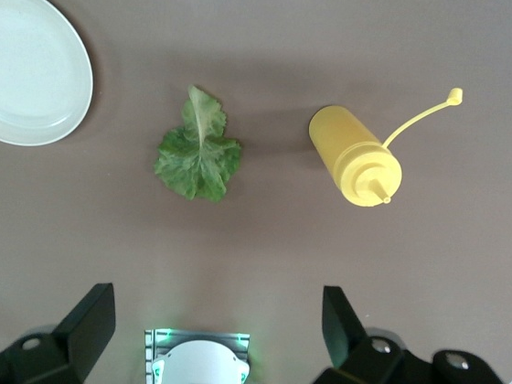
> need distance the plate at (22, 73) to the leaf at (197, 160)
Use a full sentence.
A string stretched from the plate at (22, 73) to the leaf at (197, 160) would measure 0.252 m.
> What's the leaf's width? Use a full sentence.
The real width of the leaf is roughly 0.109 m.
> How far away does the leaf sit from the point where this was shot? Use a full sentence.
The image puts the leaf at a depth of 0.496 m.
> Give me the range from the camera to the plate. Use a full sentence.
The z-distance from the camera to the plate is 0.452 m.
